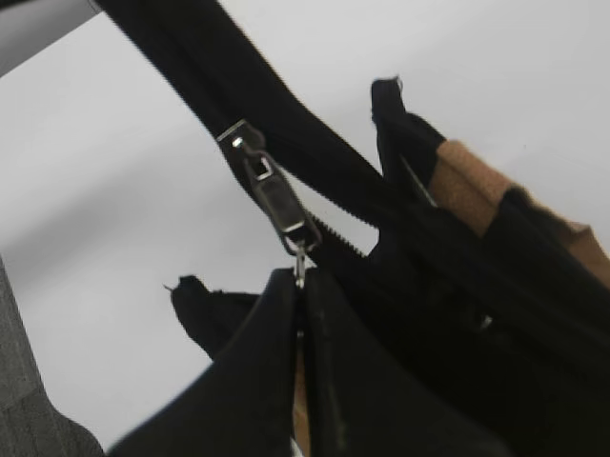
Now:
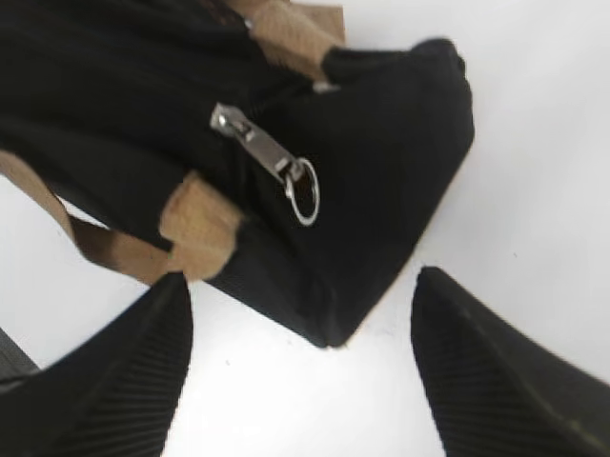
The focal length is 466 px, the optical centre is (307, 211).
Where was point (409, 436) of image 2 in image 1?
out of view
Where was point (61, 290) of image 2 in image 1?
out of view
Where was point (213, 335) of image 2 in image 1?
out of view
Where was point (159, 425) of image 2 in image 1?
on the gripper
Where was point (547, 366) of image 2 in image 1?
on the gripper
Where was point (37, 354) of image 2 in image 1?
out of view
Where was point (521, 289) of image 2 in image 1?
out of view
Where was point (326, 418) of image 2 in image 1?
out of view
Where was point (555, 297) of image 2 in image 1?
out of view
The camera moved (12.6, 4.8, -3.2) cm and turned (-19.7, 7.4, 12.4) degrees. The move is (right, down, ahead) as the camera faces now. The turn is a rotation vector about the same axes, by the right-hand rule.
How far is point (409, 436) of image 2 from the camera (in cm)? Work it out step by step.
In image 1: out of view, so can't triangulate
Depth ≈ 29.0 cm
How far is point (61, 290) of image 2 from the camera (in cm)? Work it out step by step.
In image 1: out of view, so can't triangulate
Depth ≈ 33.9 cm
